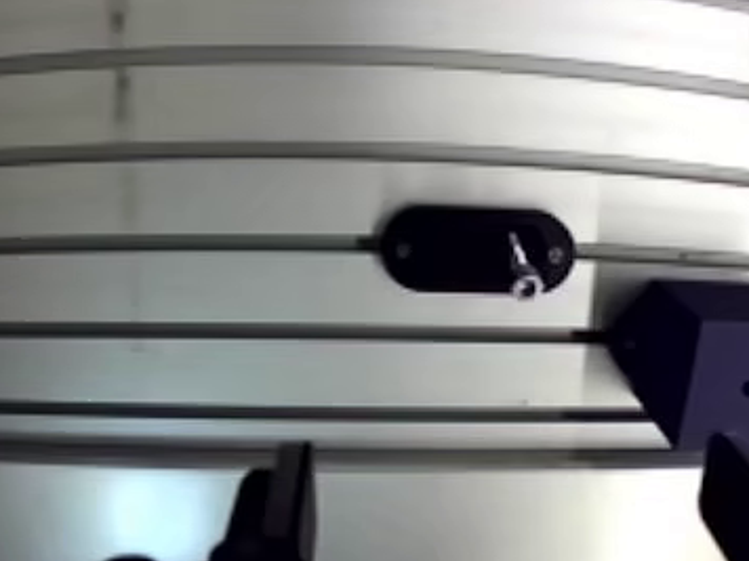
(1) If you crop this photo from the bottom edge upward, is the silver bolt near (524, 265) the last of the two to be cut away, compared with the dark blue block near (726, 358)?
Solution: yes
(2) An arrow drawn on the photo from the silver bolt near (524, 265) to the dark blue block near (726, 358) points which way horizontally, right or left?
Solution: right
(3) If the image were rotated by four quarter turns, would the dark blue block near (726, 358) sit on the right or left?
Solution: right
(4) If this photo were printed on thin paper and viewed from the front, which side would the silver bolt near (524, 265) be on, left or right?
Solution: right
